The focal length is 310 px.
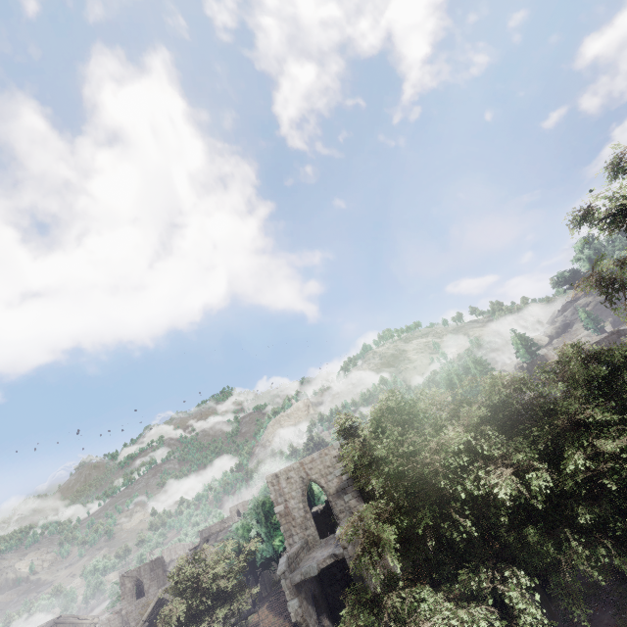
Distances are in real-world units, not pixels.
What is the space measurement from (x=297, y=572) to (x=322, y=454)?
7.96 metres

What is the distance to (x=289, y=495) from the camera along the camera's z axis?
22609 mm

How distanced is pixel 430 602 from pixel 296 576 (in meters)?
9.68

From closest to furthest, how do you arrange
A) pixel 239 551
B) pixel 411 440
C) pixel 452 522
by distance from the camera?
1. pixel 452 522
2. pixel 411 440
3. pixel 239 551

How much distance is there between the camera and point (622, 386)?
8680mm

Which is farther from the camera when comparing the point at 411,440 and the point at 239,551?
the point at 239,551

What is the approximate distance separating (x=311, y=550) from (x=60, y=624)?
6289cm

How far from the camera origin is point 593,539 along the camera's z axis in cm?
785

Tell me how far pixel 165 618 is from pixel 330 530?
12495 mm

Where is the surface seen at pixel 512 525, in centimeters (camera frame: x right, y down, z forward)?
(560, 596, 881)

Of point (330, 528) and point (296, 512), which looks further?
point (330, 528)

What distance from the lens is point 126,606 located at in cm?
4919

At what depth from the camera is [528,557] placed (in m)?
8.29

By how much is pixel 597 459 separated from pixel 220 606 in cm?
2347

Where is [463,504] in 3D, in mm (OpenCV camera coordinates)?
(4343, 5504, 9055)

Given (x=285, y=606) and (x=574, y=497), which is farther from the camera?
(x=285, y=606)

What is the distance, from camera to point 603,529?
822 cm

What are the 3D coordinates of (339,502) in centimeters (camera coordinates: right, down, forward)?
(181, 1316, 2188)

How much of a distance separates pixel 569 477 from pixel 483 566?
3358mm

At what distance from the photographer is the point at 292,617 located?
15.0 meters

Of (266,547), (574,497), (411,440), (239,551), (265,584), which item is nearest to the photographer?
(574,497)

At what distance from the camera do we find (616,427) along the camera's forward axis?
8.86 metres

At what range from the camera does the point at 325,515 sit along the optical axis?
2644 cm
